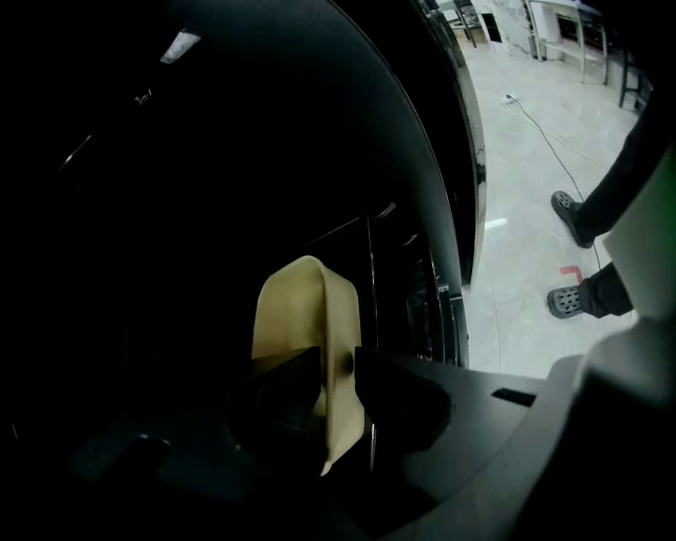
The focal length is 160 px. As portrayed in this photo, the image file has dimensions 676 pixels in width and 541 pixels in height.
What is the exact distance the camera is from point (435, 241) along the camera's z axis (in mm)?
203

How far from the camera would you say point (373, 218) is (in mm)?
156

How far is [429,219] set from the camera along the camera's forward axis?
0.530 ft

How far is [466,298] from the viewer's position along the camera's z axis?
0.566 metres

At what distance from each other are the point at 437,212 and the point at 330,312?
15.3cm

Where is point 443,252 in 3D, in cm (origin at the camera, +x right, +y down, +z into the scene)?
(16.9, -3.0, 23.2)

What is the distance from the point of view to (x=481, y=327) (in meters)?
0.501

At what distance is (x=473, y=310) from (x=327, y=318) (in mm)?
730

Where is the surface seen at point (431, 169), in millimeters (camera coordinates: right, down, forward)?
(74, -81, 106)

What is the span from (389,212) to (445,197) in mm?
59

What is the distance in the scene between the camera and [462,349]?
0.498 metres

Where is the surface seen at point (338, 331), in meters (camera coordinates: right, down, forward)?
(-0.001, 0.039, 0.098)

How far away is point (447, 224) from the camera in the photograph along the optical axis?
6.68 inches

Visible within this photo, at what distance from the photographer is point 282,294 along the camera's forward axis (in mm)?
139

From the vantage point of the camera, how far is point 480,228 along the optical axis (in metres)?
0.197
